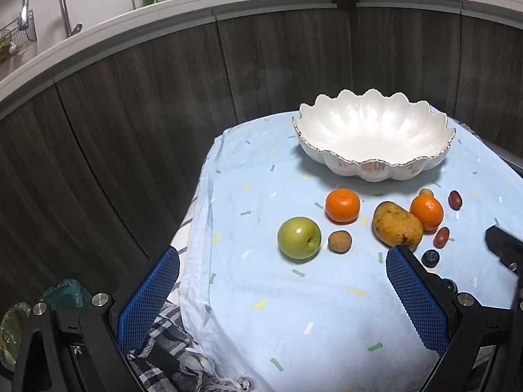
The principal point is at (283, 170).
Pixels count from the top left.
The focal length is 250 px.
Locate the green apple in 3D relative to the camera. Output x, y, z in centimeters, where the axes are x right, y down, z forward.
(1.9, 6.6, 25.9)
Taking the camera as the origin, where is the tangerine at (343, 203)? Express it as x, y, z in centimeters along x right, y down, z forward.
(7.5, 3.6, 30.3)
